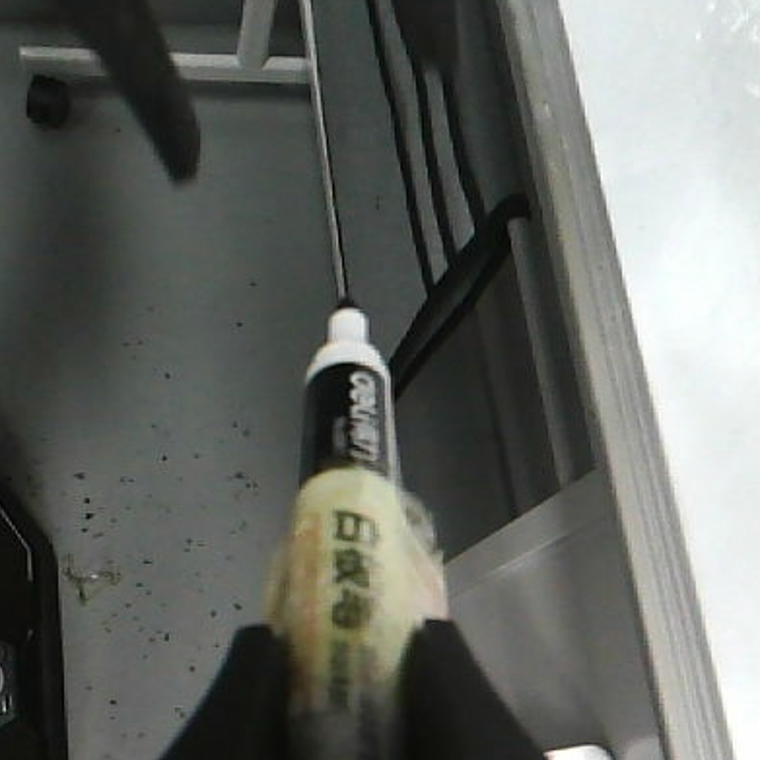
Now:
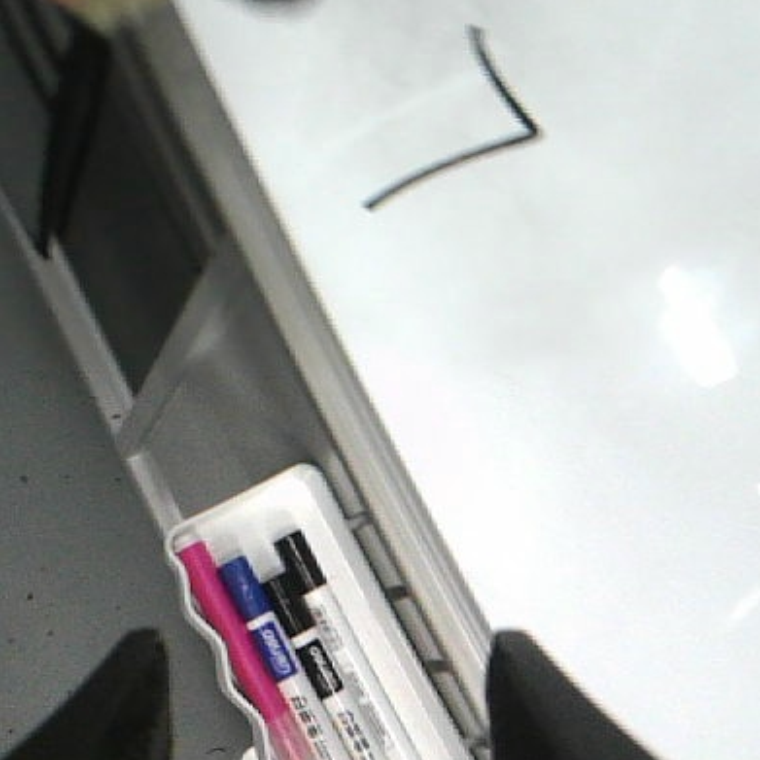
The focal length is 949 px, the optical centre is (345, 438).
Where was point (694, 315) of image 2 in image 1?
out of view
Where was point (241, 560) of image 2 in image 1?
out of view
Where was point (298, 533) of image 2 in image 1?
out of view
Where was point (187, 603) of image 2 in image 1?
out of view
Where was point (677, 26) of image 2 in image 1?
out of view
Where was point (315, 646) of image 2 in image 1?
out of view
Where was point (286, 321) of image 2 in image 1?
[653, 620]
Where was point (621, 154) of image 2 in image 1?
out of view
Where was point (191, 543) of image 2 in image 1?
out of view
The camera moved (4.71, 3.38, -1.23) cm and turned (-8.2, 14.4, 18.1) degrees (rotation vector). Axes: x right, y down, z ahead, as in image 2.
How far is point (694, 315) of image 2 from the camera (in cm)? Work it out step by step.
Same point in image 1: out of view, so can't triangulate
Estimated depth ≈ 28.4 cm
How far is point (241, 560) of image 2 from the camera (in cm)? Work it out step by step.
Same point in image 1: out of view, so can't triangulate
Estimated depth ≈ 46.8 cm
